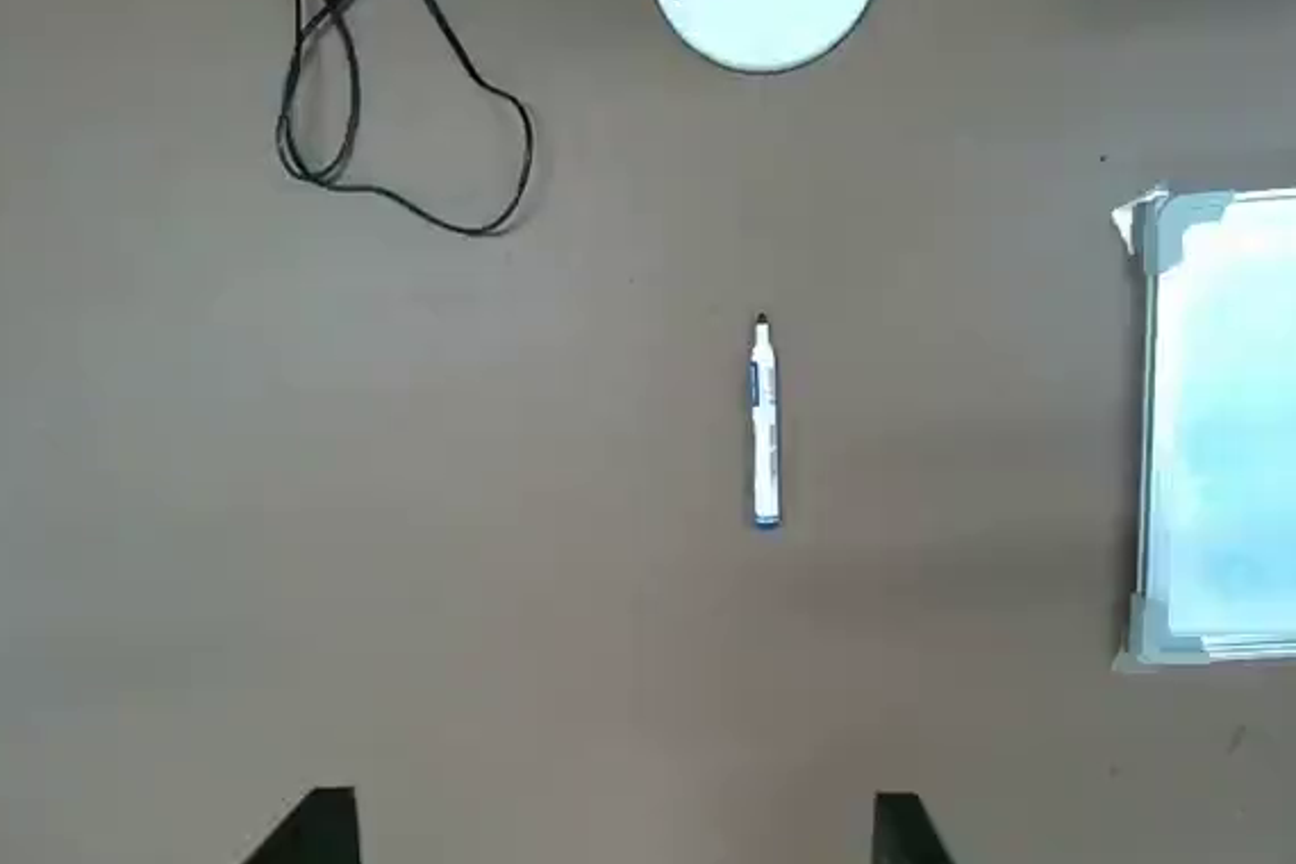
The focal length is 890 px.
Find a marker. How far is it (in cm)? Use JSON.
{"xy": [762, 358], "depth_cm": 56.0}
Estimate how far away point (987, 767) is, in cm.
60.3
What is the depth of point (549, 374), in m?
0.575
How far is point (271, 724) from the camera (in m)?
0.626
